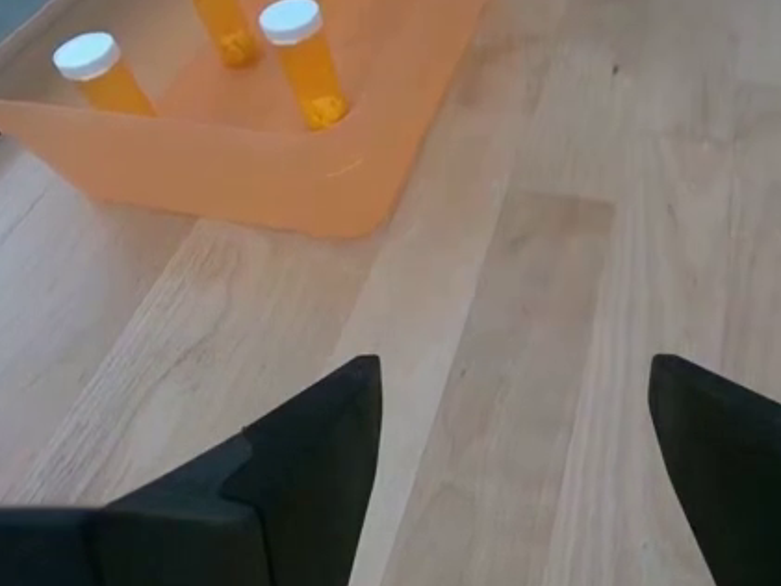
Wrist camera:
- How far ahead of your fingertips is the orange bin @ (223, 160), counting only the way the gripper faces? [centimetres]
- The orange bin @ (223, 160) is 13.5 centimetres ahead.
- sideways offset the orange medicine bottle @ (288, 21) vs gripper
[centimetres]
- Just about 8.6 centimetres to the left.
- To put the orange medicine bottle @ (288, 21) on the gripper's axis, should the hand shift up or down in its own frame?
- It's up.
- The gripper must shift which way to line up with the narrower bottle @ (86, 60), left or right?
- I'm going with left.
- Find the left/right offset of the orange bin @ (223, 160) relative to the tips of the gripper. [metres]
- 0.104 metres to the left, roughly.
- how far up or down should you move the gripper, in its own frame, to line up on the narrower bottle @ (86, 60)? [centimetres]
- Shift 5.7 centimetres up.
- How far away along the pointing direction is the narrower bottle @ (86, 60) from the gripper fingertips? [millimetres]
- Still 177 millimetres.
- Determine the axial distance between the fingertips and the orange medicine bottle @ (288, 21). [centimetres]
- Roughly 18.1 centimetres.
